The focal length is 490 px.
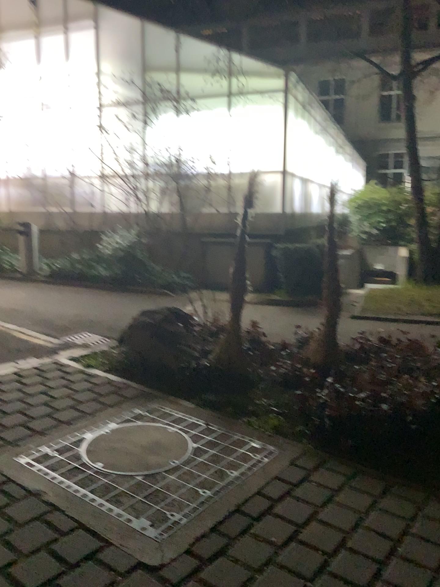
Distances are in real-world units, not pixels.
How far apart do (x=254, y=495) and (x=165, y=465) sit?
21.9 inches

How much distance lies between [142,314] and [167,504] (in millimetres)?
2388

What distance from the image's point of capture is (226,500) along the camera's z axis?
2539 mm

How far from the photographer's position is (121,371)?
4.27 meters

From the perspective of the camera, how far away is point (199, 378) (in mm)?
4180

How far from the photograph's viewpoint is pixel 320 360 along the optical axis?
4.34 m

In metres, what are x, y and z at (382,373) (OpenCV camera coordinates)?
(1.12, 0.59, 3.33)

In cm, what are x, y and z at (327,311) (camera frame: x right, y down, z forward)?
(97, 22, 436)

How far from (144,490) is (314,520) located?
2.88ft

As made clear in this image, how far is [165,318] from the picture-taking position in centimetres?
453

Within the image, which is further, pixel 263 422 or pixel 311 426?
pixel 263 422

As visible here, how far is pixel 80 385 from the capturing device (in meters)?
4.02

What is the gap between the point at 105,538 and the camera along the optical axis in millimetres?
2191

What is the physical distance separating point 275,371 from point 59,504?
2.25 metres

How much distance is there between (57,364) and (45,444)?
1486 millimetres

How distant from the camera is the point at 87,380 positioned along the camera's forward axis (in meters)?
4.12

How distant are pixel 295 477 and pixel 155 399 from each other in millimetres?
1407

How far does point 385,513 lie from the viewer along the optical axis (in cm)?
248

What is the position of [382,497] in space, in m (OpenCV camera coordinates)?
(0.88, 1.13, 2.62)
